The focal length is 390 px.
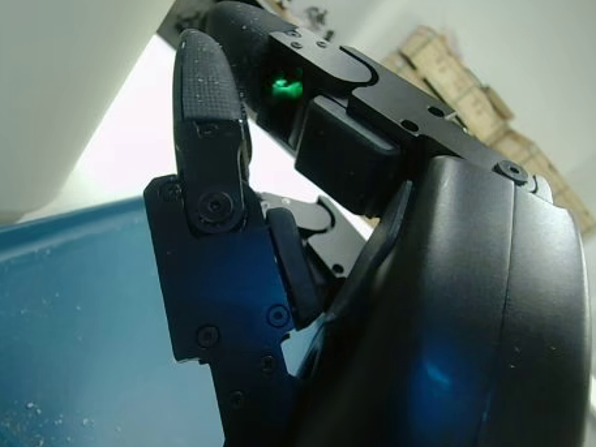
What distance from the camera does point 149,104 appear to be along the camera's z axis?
16.92 inches

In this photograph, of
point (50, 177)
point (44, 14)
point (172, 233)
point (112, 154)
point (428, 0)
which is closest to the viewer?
point (172, 233)

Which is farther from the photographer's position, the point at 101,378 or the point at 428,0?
the point at 428,0

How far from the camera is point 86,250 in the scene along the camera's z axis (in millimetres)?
230

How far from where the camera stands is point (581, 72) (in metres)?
2.949

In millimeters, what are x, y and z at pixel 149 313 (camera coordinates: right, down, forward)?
(-87, 53, 229)

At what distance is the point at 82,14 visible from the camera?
0.151 metres

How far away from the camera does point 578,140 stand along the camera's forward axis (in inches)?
122.76

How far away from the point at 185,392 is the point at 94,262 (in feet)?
0.299

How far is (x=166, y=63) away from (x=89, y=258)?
406 mm

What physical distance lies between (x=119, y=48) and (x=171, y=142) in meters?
0.241

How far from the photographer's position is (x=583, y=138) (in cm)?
310.9

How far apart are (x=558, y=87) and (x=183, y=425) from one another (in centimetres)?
366.8

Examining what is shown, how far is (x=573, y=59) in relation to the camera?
9.595ft

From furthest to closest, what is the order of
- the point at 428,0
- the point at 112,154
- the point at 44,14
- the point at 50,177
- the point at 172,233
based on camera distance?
1. the point at 428,0
2. the point at 112,154
3. the point at 50,177
4. the point at 44,14
5. the point at 172,233

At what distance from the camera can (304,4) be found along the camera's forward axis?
3108 mm

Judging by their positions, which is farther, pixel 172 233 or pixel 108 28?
pixel 108 28

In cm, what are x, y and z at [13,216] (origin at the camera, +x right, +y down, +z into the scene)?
(-15.2, -0.3, 21.4)

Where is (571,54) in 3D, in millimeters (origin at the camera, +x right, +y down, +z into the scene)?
(2039, -1260, 2916)

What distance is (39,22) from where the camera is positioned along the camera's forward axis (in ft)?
0.486

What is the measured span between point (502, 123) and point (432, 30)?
89.0 centimetres

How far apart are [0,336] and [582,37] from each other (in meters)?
3.766

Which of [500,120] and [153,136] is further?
[500,120]
